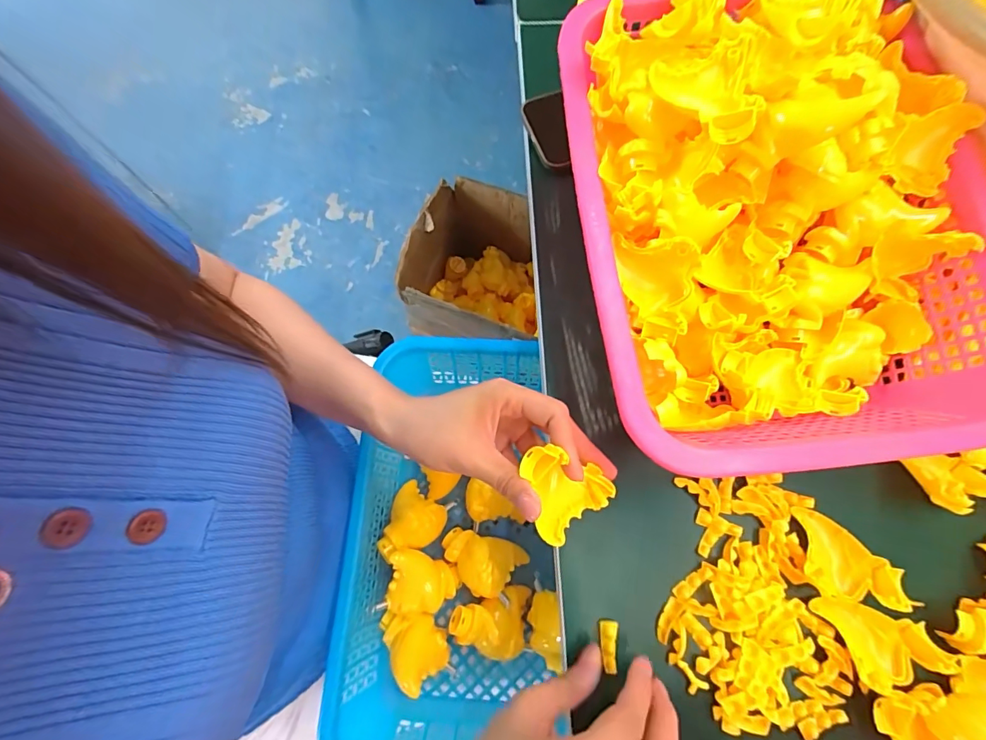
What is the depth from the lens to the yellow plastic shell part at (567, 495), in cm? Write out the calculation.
Opposite edges: (524, 453), (581, 516)
True span parallel to the image plane ≈ 5.3 cm
Span in pixels = √((581 - 524)² + (516 - 453)²) = 85 px
Focal length ≈ 450 px
Distance = focal length × true span / span in pixels = 450 × 5.3 / 85 = 28.1 cm
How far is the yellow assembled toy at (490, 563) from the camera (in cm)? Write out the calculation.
Opposite edges: (447, 534), (507, 584)
True span parallel to the image plane ≈ 7.2 cm
Span in pixels = √((507 - 447)² + (584 - 534)²) = 78 px
Distance = focal length × true span / span in pixels = 450 × 7.2 / 78 = 41.5 cm
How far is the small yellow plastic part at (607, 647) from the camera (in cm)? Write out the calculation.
Opposite edges: (609, 619), (606, 674)
True span parallel to the image plane ≈ 3.6 cm
Span in pixels = √((609 - 606)² + (674 - 619)²) = 55 px
Distance = focal length × true span / span in pixels = 450 × 3.6 / 55 = 29.5 cm
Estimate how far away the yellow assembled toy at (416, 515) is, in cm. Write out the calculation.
Opposite edges: (438, 503), (386, 560)
True span parallel to the image plane ≈ 7.3 cm
Span in pixels = √((438 - 386)² + (560 - 503)²) = 77 px
Distance = focal length × true span / span in pixels = 450 × 7.3 / 77 = 42.7 cm
